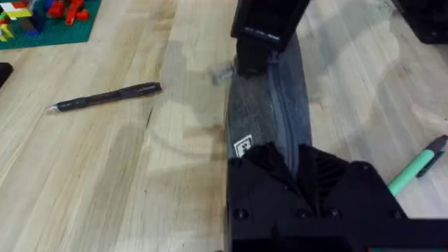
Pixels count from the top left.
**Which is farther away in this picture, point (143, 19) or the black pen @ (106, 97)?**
point (143, 19)

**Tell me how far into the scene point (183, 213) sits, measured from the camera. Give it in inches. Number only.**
9.5

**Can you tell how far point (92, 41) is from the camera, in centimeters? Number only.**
40.5

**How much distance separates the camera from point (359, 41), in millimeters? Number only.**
384

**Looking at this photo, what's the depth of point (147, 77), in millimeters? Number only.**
351

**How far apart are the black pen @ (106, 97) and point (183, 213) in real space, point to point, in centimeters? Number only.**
18.3

